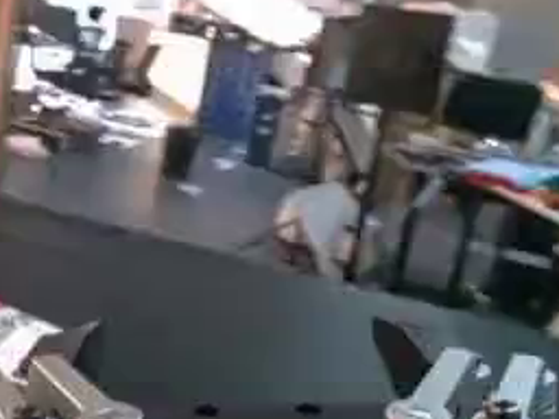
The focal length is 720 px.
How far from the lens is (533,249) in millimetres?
4224

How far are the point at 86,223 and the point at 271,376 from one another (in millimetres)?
310

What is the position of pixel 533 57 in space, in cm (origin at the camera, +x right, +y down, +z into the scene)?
(260.2, -157.5, 754.4)

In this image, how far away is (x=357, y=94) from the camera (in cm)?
248.2

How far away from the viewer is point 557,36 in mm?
7513

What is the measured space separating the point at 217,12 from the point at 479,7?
104.85 inches

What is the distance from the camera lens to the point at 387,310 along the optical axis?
65.5cm

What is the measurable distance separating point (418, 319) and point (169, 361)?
0.27m

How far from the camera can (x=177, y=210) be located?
15.114 feet

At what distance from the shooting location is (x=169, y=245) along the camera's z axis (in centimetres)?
69.3

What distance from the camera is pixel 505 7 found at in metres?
7.37

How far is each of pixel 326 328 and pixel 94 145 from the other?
572.4 cm

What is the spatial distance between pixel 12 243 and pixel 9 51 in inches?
25.96

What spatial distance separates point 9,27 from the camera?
1.13 m

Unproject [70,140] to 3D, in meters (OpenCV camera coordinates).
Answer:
(-1.745, -0.572, 5.777)

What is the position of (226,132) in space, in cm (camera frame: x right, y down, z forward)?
(-58.8, -83.1, 756.1)

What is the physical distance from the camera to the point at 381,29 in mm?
2414
